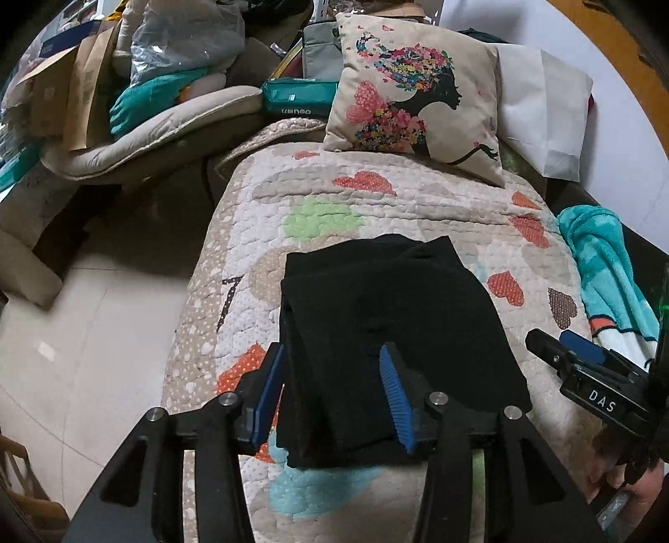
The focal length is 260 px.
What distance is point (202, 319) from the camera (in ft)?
0.768

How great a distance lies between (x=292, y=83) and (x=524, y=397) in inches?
26.33

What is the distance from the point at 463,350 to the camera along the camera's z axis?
0.535ft

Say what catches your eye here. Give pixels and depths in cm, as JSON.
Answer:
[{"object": "quilt", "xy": [418, 209], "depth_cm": 34.0}]

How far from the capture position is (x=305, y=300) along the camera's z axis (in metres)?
0.178

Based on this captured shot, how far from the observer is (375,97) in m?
0.365

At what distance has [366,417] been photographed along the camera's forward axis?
132 millimetres

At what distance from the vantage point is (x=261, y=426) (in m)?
0.069

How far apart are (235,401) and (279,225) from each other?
251mm

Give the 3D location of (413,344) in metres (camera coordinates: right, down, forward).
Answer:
(0.053, 0.042, 0.162)

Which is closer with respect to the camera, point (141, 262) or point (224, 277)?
point (224, 277)

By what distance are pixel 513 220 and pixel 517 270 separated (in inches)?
4.54

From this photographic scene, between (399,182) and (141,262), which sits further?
(141,262)

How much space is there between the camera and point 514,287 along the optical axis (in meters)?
0.288

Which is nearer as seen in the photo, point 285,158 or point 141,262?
point 285,158

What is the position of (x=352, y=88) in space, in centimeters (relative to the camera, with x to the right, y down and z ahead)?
(3.3, -35.1, 37.2)

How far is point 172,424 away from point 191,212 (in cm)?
95.8

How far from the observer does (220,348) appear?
209 mm
